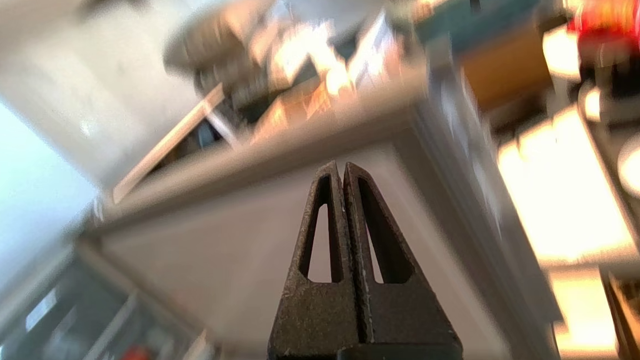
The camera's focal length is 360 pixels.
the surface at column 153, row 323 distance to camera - 695 mm
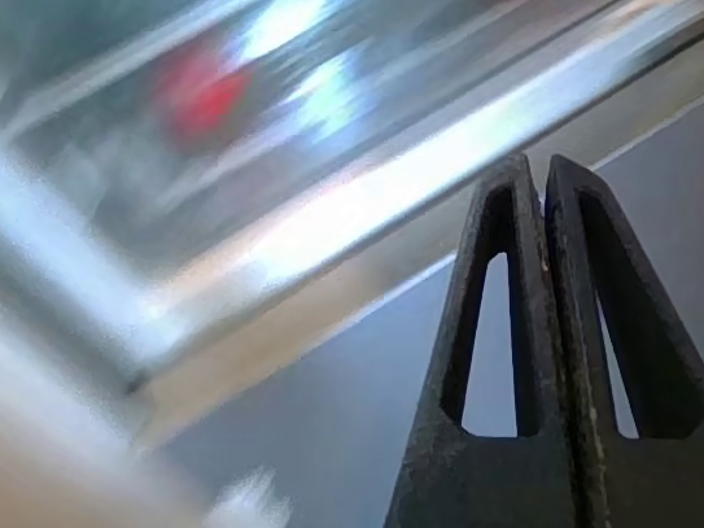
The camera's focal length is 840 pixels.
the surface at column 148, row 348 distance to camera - 665 mm
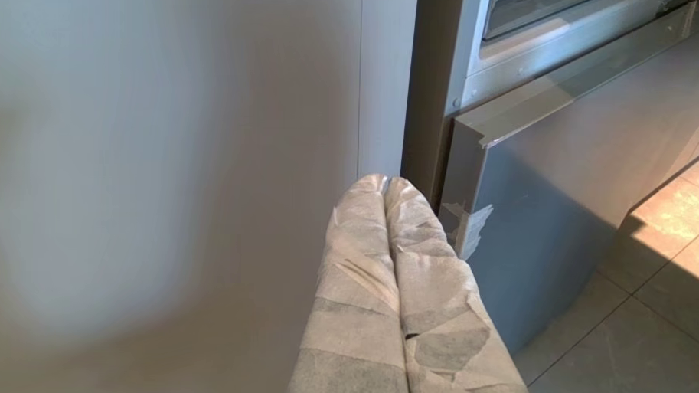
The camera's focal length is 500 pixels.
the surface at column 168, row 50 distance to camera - 334 mm
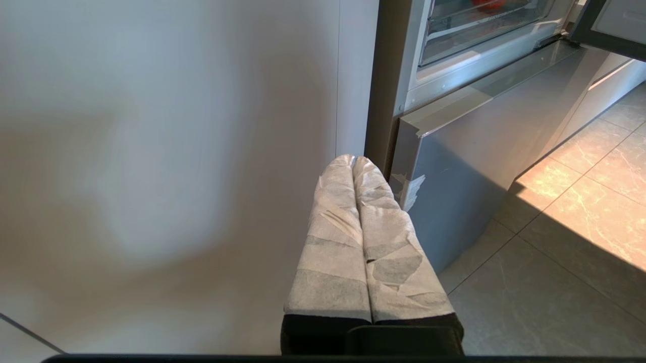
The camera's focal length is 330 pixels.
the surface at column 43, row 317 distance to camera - 390 mm
